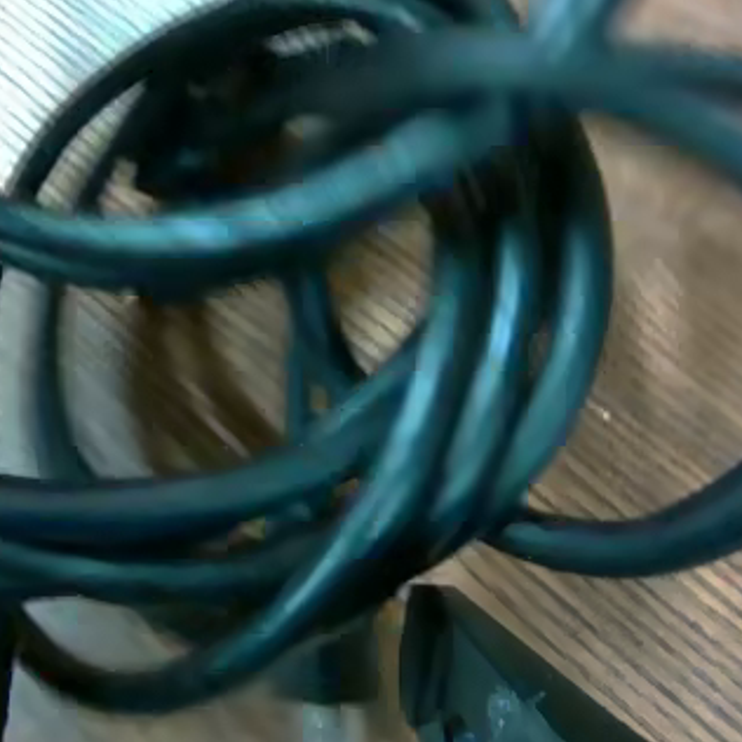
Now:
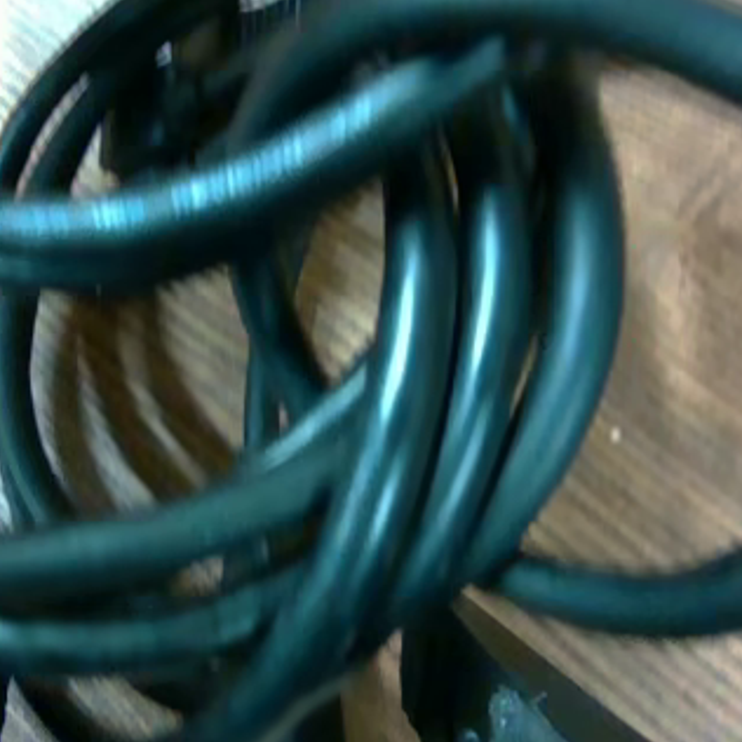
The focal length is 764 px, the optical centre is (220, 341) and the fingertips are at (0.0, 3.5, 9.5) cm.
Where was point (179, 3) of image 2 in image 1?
[216, 48]
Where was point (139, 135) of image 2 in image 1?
[167, 157]
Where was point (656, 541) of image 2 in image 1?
[634, 503]
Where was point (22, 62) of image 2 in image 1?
[63, 75]
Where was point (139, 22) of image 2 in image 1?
[177, 61]
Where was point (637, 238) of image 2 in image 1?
[625, 246]
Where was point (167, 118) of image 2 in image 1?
[197, 145]
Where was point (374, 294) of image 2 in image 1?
[402, 299]
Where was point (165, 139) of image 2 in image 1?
[198, 163]
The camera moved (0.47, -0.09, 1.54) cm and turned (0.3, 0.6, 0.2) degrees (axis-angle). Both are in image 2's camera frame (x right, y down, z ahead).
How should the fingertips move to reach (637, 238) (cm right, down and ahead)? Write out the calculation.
Same point in image 1: (625, 246)
Lens distortion: small
Without the rotation = (625, 246) rotated by (-0.3, -0.6, -0.2) degrees = (614, 249)
Disparity in x = 614 - 637 = -23 px
Pixels from centre = 614 - 220 = 394 px
Depth = (focal length * move right - pixels from centre * move ahead) / disparity = (764 * 0.47 - 394 * 1.54) / (-23) = (359.08 - 606.76) / (-23) = -247.68 / (-23) = 10.8 cm
Right of the camera = (x - centre x) * depth / focal length = (637 - 220) * 10.8 / 764 = 5.9 cm
Down from the camera = (y - centre y) * depth / focal length = (238 - 341) * 10.8 / 764 = -1.5 cm
From the fingertips = (right, down, depth) - fingertips = (5.9, -1.5, 10.8) - (0.0, 3.5, 9.5) = (5.9, -5.0, 1.3) cm
Would the fingertips close on that exact spot? no
